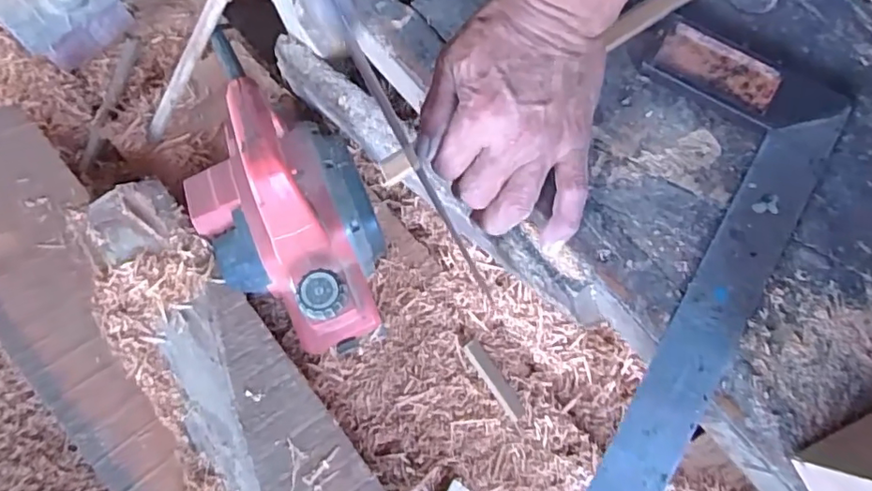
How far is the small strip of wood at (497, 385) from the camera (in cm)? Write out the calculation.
Edges: (467, 342), (521, 418)
Actual size ≈ 8.7 cm
Apparent size = sqrt((521 - 467)^2 + (418 - 342)^2) = 93 px
Focal length ≈ 560 px
Distance from the camera = focal length * actual size / apparent size = 560 * 8.7 / 93 = 52.4 cm
